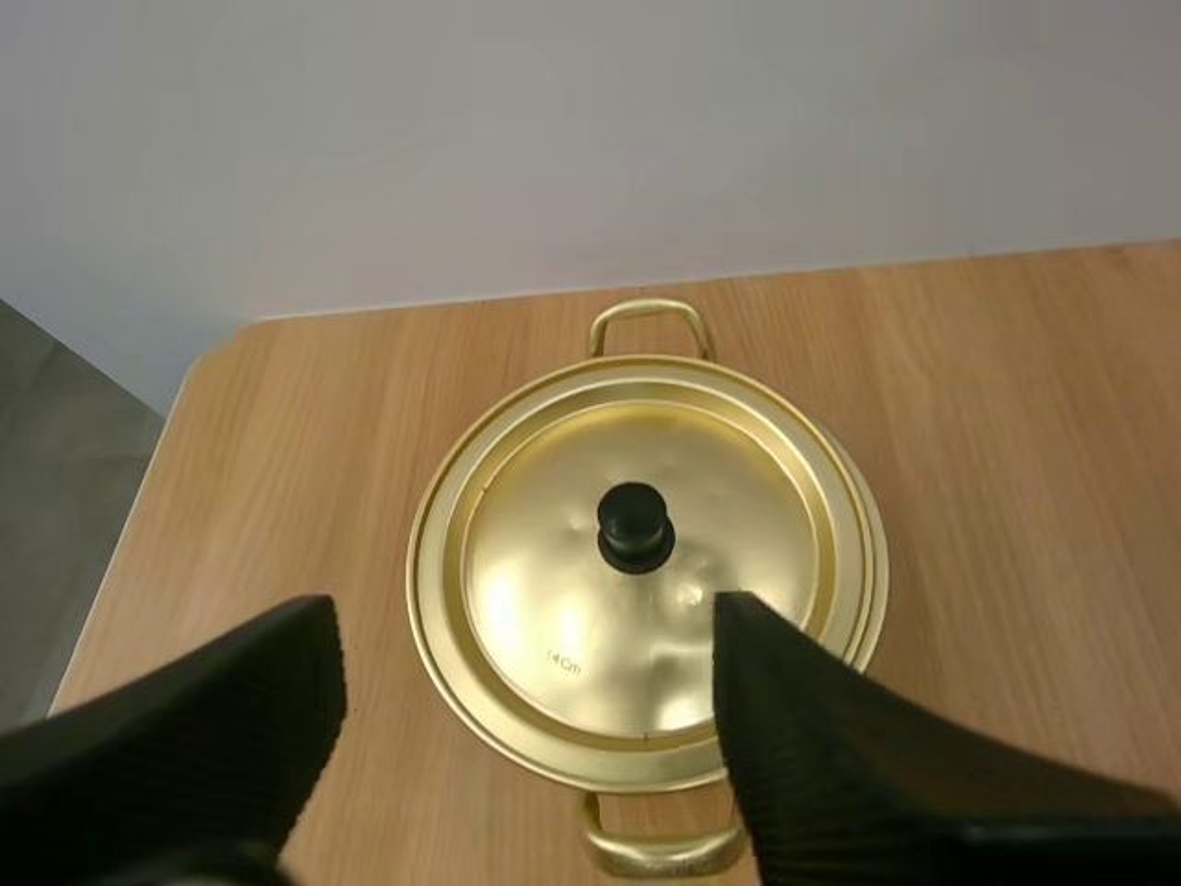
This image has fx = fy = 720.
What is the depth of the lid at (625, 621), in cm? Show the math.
Physical size ≈ 16.4 cm
Endpoints: (494, 748), (823, 432)
Size in the image = √((823 - 494)² + (748 - 432)²) = 456 px
Depth = focal length × physical size / size in the image = 720 × 16.4 / 456 = 25.9 cm
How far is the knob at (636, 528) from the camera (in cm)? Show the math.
Physical size ≈ 3.3 cm
Endpoints: (636, 482), (636, 574)
Size in the image = 574 - 482 = 92 px
Depth = focal length × physical size / size in the image = 720 × 3.3 / 92 = 25.8 cm
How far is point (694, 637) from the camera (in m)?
0.24
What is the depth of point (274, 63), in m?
0.31
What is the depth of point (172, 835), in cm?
7.7
